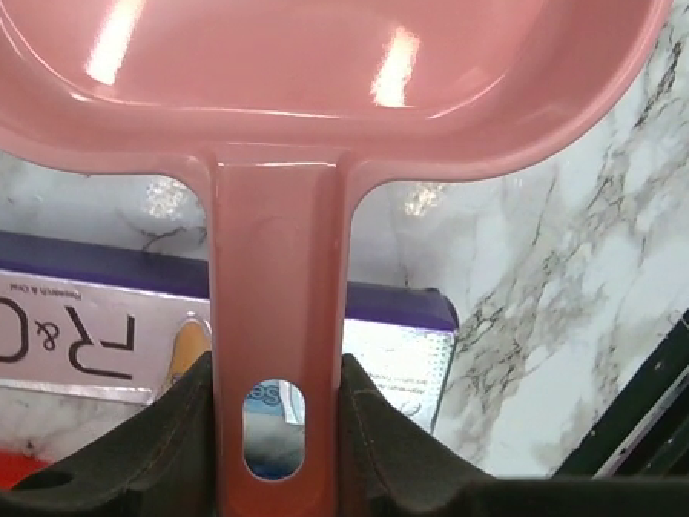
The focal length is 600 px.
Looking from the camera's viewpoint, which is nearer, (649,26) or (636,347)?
(649,26)

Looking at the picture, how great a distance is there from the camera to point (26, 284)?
19.3 cm

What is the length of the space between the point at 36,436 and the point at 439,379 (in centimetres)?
18.3

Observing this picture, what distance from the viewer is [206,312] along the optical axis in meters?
0.201

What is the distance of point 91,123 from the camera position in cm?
12.0

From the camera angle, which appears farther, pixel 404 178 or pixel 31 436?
pixel 31 436

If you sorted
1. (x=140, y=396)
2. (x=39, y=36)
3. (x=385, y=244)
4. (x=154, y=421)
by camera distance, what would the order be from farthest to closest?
(x=385, y=244) → (x=140, y=396) → (x=39, y=36) → (x=154, y=421)

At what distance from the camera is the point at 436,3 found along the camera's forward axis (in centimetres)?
12.8

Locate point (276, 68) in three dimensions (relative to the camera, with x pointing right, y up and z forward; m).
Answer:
(-0.015, 0.040, 0.130)

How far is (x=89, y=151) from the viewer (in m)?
0.099

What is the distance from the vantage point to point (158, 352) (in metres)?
0.205

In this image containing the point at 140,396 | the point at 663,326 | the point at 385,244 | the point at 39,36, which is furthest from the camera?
the point at 663,326

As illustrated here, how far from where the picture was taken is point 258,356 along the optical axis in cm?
11.4

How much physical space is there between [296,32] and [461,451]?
21.0 cm

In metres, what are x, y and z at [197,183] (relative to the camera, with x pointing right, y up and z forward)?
(-0.025, 0.013, 0.101)

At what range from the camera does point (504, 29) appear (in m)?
0.129

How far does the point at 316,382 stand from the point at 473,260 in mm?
140

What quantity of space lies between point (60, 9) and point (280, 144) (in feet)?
0.189

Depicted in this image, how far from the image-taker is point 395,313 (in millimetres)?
211

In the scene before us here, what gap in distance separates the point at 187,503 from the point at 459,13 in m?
0.108

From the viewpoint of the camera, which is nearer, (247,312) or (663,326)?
(247,312)

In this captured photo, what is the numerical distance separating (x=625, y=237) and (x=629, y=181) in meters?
0.022

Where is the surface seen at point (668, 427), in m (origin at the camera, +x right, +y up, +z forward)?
(0.148, -0.078, 0.280)
